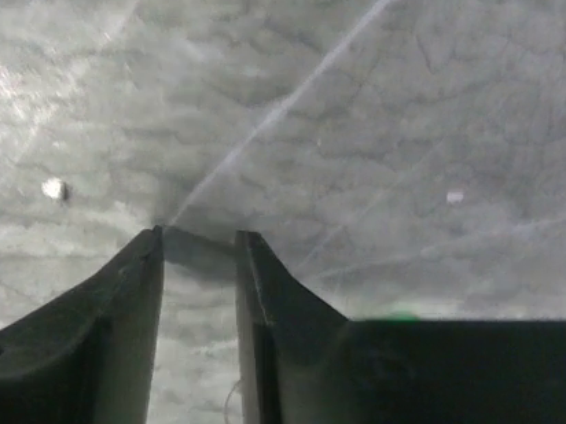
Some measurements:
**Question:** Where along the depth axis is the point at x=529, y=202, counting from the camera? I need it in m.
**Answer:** Approximately 0.156 m.

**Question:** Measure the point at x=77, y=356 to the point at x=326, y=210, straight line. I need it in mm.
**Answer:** Approximately 89 mm.

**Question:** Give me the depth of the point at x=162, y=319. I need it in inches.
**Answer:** Approximately 6.4 in.

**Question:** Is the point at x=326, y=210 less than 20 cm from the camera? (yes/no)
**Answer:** Yes.

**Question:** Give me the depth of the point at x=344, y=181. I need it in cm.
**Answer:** Approximately 14.8 cm.

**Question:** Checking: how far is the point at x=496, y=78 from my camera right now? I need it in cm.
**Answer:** Approximately 13.8 cm.

